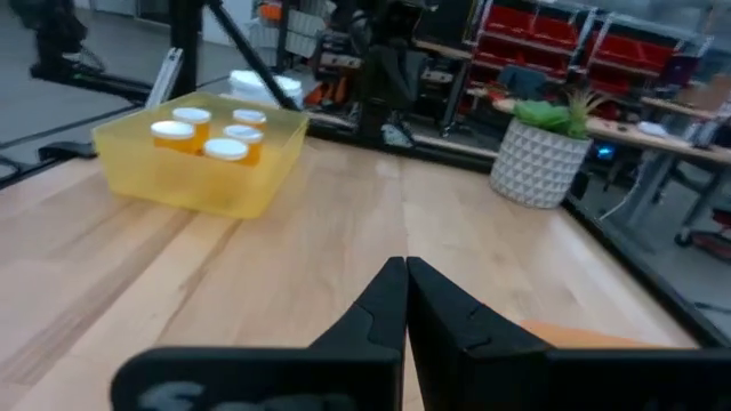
true distance the point at [679, 177] to the yellow bin at [201, 171] - 12.4 ft.
the point at [102, 135] / the point at [633, 33] distance - 16.5 ft.
camera range to the yellow bin at [201, 171] - 1.2 ft.
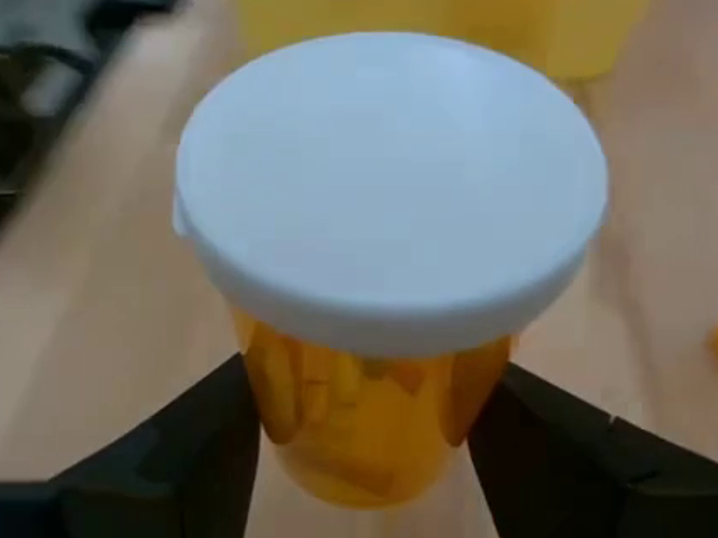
true distance the point at [218, 453] to the point at [386, 56] - 0.2 ft.
the point at [170, 155] / the white cap at [391, 179] distance - 0.7 ft.
camera range to the white cap at [391, 179] - 0.2 ft.
